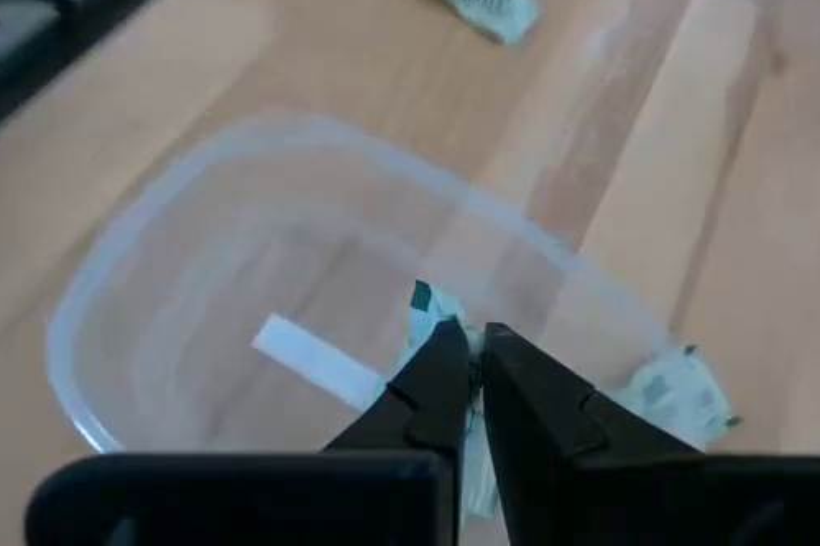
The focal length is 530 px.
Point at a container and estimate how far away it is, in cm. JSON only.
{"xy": [278, 240], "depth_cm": 16.9}
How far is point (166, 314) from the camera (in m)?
0.154
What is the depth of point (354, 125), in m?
0.191
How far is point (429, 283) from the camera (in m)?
0.175
